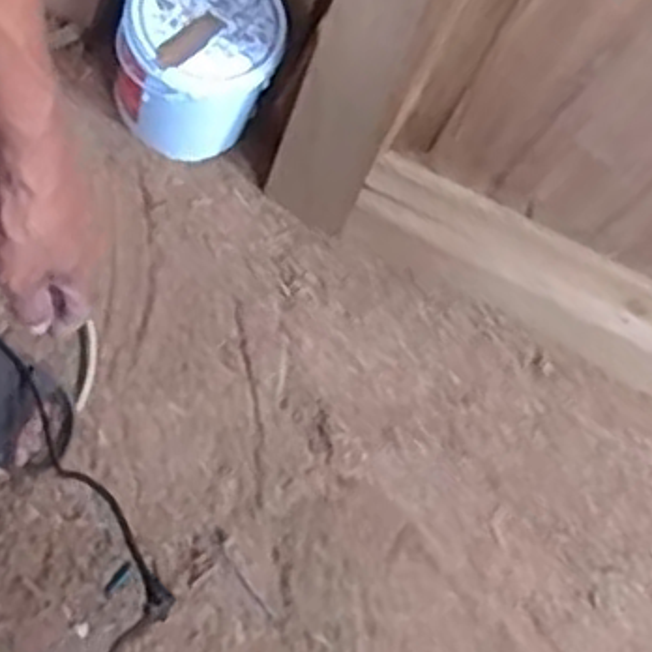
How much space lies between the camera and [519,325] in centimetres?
139.5

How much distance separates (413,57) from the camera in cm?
111.8

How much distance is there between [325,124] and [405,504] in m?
0.447

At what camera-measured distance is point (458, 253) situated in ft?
4.352

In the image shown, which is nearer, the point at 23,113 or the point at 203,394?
the point at 23,113

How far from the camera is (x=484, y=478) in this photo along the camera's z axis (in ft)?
4.506

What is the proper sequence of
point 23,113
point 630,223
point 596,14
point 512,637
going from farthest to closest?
1. point 512,637
2. point 630,223
3. point 596,14
4. point 23,113

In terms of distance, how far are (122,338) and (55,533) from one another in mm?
233

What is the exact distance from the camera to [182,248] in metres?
1.366

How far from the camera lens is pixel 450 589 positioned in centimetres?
134.6

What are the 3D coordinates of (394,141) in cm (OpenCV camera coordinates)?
(7.3, -19.9, 122.8)

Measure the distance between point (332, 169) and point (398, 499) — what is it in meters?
0.385

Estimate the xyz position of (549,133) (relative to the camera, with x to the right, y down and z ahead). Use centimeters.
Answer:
(21.5, -18.7, 111.6)

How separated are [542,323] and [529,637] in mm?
349

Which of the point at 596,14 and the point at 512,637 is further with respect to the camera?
the point at 512,637

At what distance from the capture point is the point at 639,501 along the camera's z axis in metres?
1.397

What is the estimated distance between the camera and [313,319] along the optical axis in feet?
4.549

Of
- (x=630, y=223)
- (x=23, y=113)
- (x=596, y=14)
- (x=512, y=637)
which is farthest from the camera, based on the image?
(x=512, y=637)

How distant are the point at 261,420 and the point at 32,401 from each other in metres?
0.267

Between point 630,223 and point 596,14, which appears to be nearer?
point 596,14

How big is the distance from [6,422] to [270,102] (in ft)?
1.624

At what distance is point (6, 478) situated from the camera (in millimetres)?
1305

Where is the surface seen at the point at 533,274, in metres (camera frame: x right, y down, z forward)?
(0.230, -0.060, 1.310)
